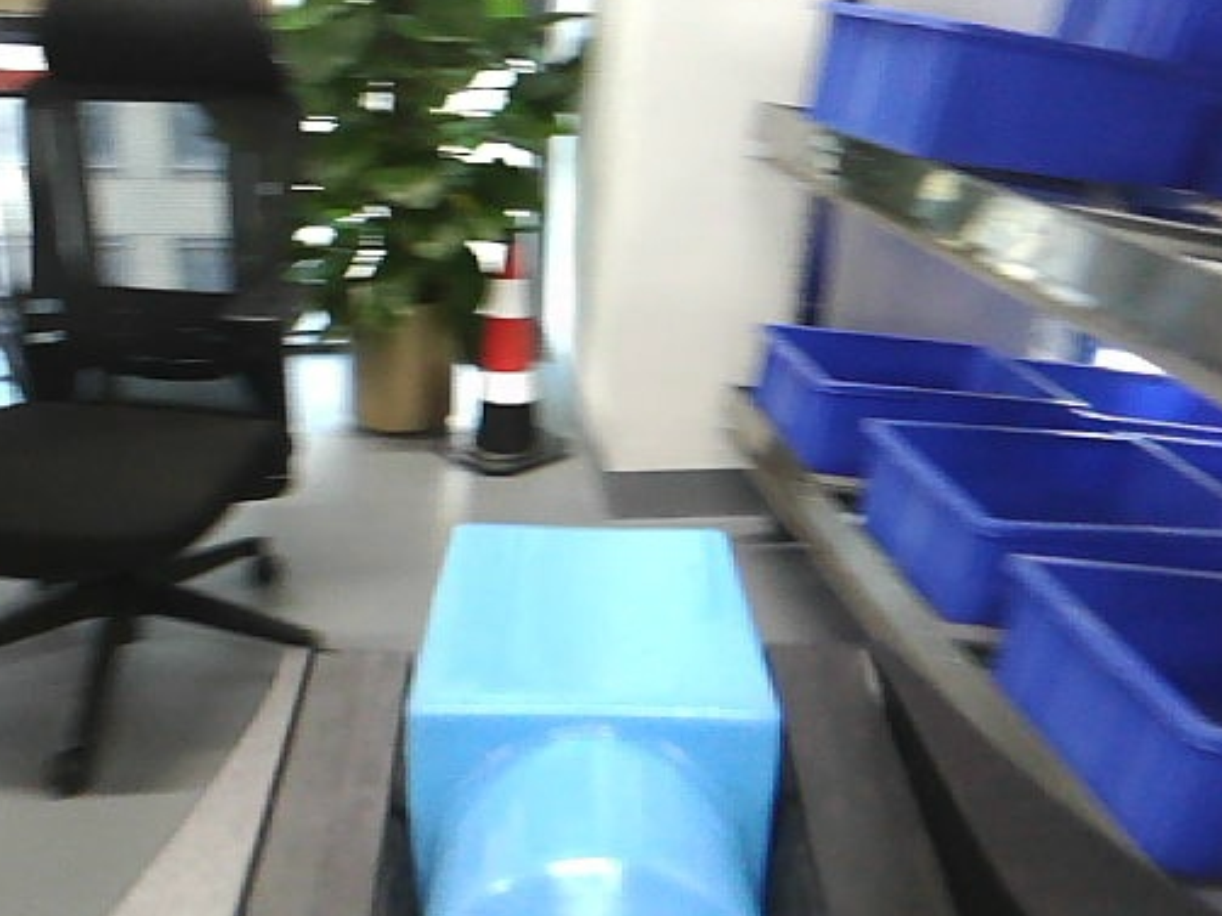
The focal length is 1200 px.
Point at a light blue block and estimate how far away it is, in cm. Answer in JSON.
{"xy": [591, 710], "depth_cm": 9.5}
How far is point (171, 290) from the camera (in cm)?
207.8
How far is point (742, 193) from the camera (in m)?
2.439
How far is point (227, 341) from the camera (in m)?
2.014
